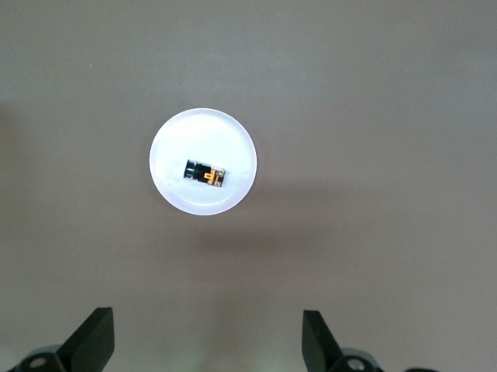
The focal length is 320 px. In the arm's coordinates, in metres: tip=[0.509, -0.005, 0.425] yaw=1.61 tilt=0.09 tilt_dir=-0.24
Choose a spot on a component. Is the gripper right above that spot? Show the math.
Component: pixel (198, 171)
Going straight down, the gripper lands at: (229, 185)
Error right in the picture ≈ -0.052 m
Error up in the picture ≈ 0.030 m
Picture right, in the arm's axes = (cos(yaw), sin(yaw)) = (cos(1.61), sin(1.61)) = (-0.039, 0.999)
Picture up, in the arm's axes = (-sin(yaw), cos(yaw)) = (-0.999, -0.039)
Move = error right · picture right + error up · picture up = -0.052 · (-0.039, 0.999) + 0.030 · (-0.999, -0.039) = (-0.028, -0.053) m
Target = tip + move = (0.509, -0.005) + (-0.028, -0.053) = (0.481, -0.058) m
Distance to move = √((-0.028)² + (-0.053)²) = 0.060 m
Lined up (within 0.02 m)? 0.060 ≥ 0.02, so no
